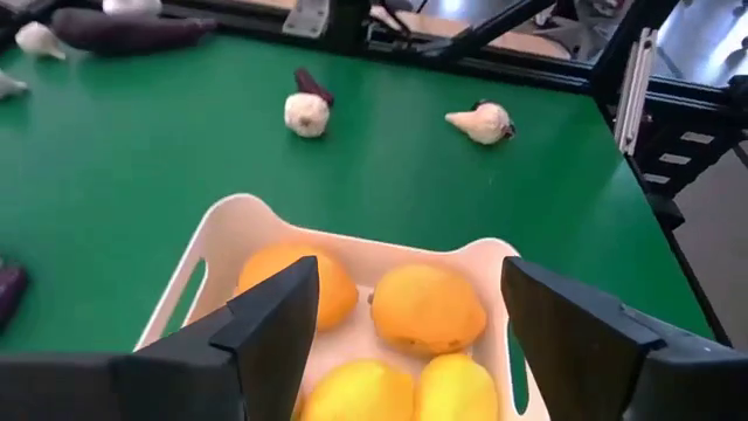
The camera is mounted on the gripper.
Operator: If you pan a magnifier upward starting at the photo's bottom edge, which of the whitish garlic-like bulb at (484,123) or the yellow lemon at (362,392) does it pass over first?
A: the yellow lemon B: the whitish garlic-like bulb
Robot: A
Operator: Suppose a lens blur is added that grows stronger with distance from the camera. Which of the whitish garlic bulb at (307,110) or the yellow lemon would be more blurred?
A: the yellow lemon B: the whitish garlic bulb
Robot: B
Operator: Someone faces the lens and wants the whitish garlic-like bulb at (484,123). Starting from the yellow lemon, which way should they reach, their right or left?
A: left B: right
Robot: A
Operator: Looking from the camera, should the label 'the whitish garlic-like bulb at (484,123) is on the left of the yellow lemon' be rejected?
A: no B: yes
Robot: B
